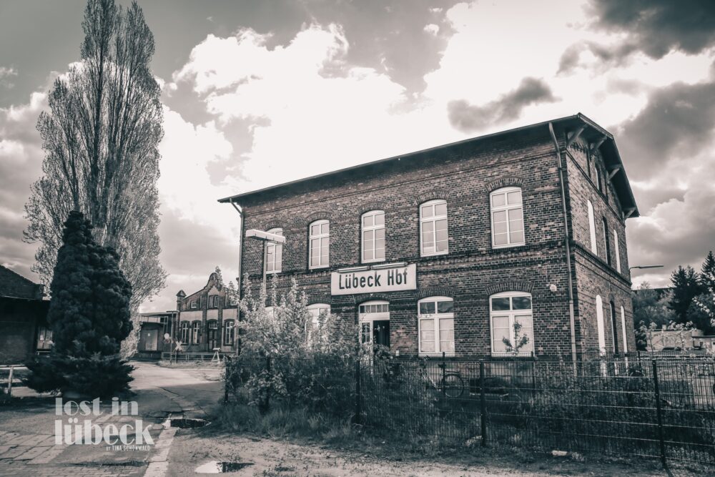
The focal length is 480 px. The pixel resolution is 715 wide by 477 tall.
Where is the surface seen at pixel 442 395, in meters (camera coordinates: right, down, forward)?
(1.57, 2.90, 8.90)

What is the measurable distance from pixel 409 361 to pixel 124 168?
1516cm

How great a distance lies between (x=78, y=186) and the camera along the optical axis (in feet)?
62.0

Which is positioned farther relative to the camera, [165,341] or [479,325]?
[165,341]

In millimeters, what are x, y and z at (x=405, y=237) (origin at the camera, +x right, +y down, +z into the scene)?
(1607, -24, 16094)

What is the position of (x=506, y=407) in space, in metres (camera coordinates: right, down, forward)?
(2.55, 2.89, 8.28)

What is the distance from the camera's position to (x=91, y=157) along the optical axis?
19188 millimetres

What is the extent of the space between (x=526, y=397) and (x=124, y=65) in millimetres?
20598

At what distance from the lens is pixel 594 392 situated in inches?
303

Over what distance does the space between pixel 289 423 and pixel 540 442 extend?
187 inches

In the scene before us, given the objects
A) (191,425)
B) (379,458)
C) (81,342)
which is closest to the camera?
(379,458)

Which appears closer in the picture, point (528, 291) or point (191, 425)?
point (191, 425)

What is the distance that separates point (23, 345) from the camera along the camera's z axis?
859 inches

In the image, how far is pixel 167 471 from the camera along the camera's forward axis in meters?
6.95

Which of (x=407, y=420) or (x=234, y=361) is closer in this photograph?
(x=407, y=420)

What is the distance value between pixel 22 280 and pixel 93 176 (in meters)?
11.1

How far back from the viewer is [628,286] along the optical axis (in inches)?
845

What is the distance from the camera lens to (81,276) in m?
13.8

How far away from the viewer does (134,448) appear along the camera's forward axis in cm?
839

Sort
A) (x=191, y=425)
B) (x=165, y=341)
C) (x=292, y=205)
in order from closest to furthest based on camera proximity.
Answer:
(x=191, y=425) < (x=292, y=205) < (x=165, y=341)

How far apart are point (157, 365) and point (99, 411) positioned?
23.7 meters

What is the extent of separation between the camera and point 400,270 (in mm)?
15852

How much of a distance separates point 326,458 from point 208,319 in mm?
43533
